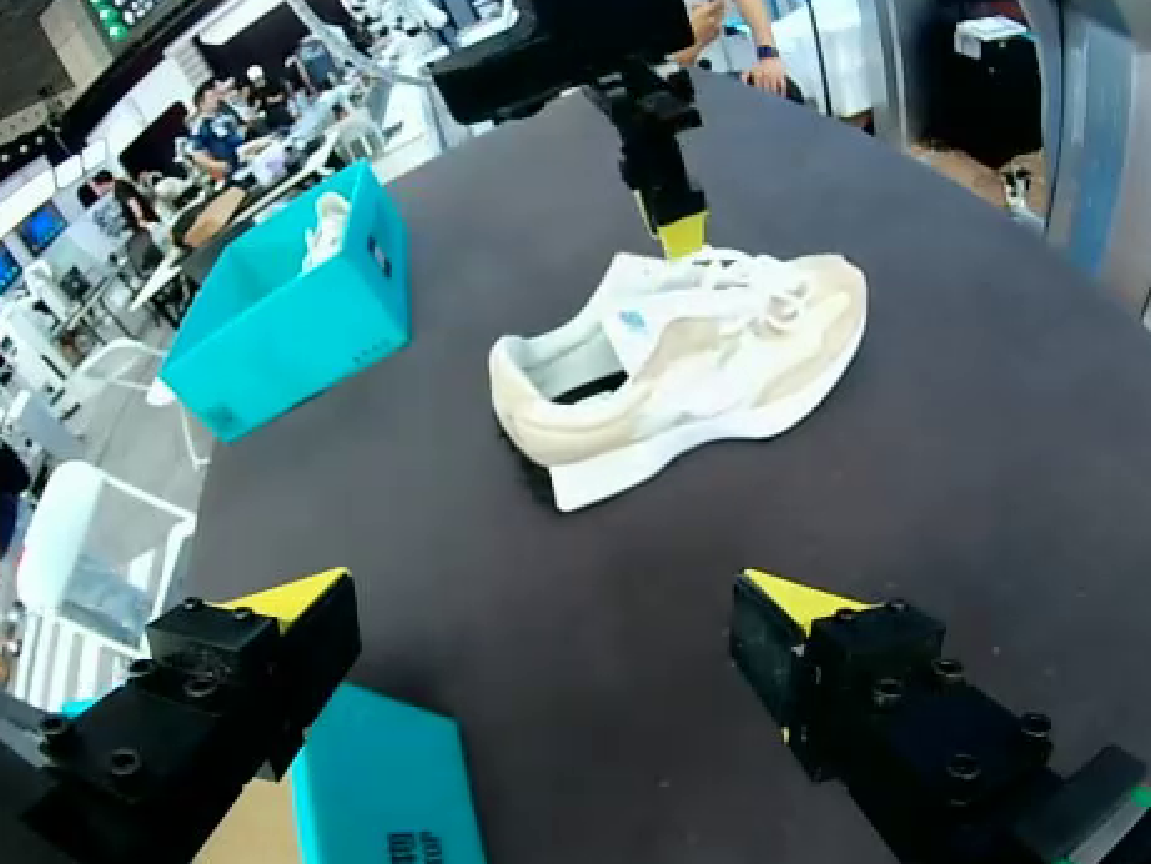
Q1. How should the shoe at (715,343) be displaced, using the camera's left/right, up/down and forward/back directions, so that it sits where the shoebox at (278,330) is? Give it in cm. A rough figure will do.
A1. left 40, up 3 and forward 23

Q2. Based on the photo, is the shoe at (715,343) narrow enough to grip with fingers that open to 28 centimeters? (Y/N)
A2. Y

